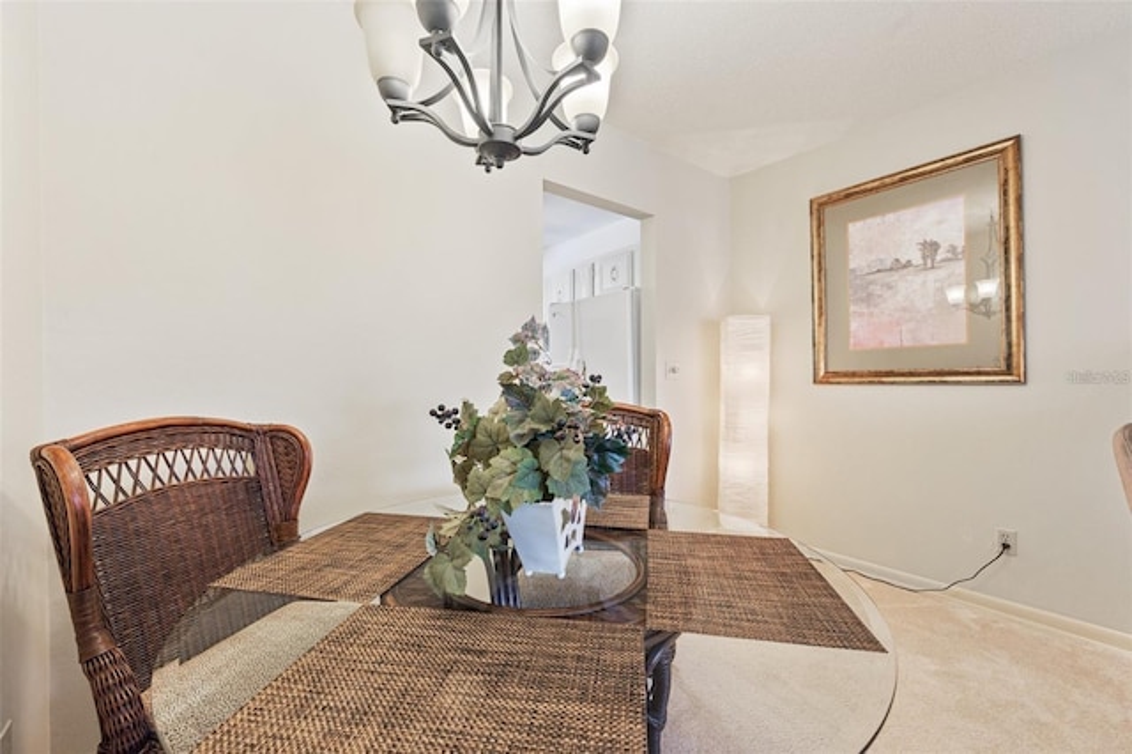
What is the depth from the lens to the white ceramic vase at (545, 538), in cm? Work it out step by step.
Opposite edges: (503, 519), (585, 519)
True span across the line of sight ≈ 14.8 cm
Span in the image = 585 - 503 = 82 px
Focal length ≈ 480 px
Depth = focal length × true span / span in the image = 480 × 14.8 / 82 = 86.6 cm
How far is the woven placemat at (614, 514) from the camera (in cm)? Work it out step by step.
Opposite edges: (587, 510), (649, 514)
True span across the line of sight ≈ 16.6 cm
Span in the image = √((649 - 587)² + (514 - 510)²) = 62 px
Depth = focal length × true span / span in the image = 480 × 16.6 / 62 = 128.5 cm
